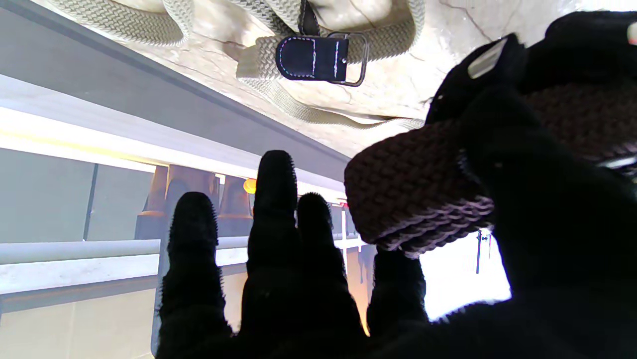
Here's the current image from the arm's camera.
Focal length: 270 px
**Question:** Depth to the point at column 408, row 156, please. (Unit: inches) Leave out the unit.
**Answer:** 3.6

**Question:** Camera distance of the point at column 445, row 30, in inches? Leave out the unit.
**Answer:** 9.2

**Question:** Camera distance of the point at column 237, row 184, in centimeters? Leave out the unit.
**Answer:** 47.7

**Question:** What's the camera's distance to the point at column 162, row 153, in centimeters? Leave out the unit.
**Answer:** 37.2

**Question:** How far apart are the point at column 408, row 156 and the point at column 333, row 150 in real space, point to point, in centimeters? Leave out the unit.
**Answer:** 67.7

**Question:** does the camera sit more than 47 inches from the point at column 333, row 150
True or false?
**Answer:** False.

